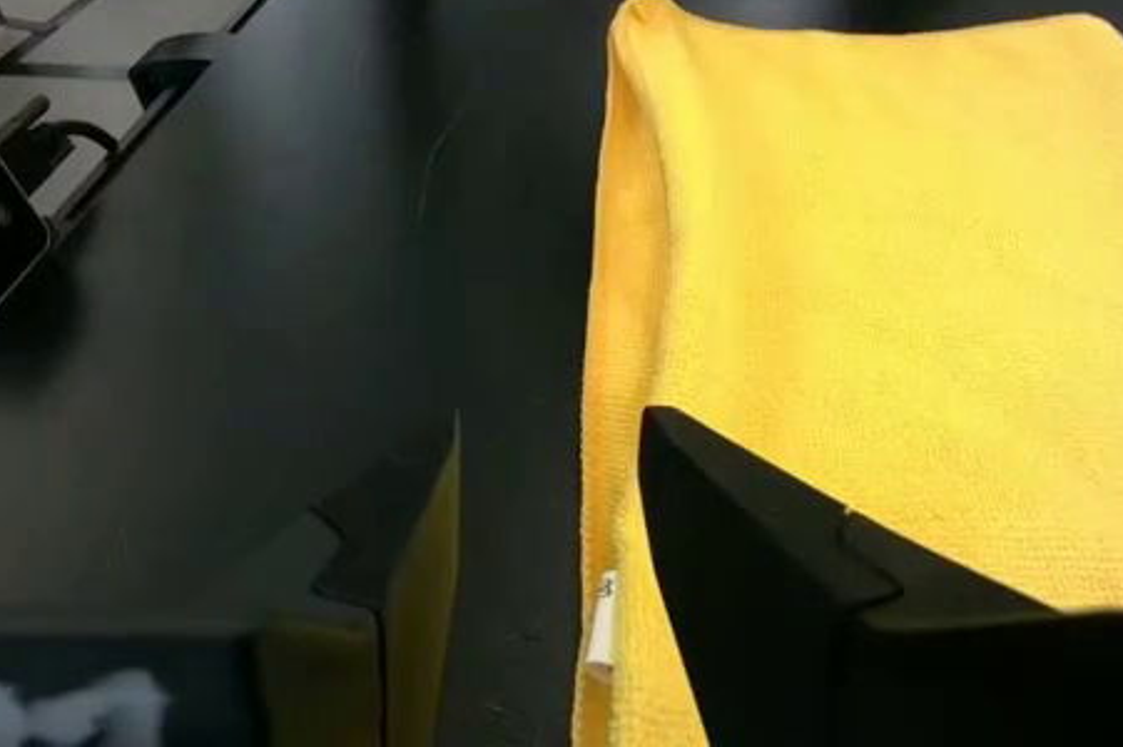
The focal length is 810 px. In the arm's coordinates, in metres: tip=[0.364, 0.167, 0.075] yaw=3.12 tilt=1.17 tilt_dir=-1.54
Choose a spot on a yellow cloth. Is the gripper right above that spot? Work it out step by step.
Yellow cloth: at (927, 245)
Spot straight below the gripper: (570, 679)
Offset right in the image ≈ 0.115 m
Offset up in the image ≈ 0.120 m
Image right, in the arm's axes = (cos(yaw), sin(yaw)) = (cos(3.12), sin(3.12)) = (-1.000, 0.022)
Image up, in the arm's axes = (-sin(yaw), cos(yaw)) = (-0.022, -1.000)
Move = offset right × image right + offset up × image up = 0.115 × (-1.000, 0.022) + 0.120 × (-0.022, -1.000) = (-0.118, -0.117) m
Target = tip + move = (0.364, 0.167) + (-0.118, -0.117) = (0.246, 0.050) m
Distance to move = √((-0.118)² + (-0.117)²) = 0.166 m
Lined up (within 0.02 m)? 0.166 ≥ 0.02, so no
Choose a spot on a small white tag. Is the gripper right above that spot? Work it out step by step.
Small white tag: at (601, 636)
Spot straight below the gripper: (570, 679)
Offset right in the image ≈ 0.007 m
Offset up in the image ≈ 0.007 m
Image right, in the arm's axes = (cos(yaw), sin(yaw)) = (cos(3.12), sin(3.12)) = (-1.000, 0.022)
Image up, in the arm's axes = (-sin(yaw), cos(yaw)) = (-0.022, -1.000)
Move = offset right × image right + offset up × image up = 0.007 × (-1.000, 0.022) + 0.007 × (-0.022, -1.000) = (-0.007, -0.007) m
Target = tip + move = (0.364, 0.167) + (-0.007, -0.007) = (0.357, 0.160) m
Distance to move = √((-0.007)² + (-0.007)²) = 0.010 m
Lined up (within 0.02 m)? 0.010 < 0.02, so yes
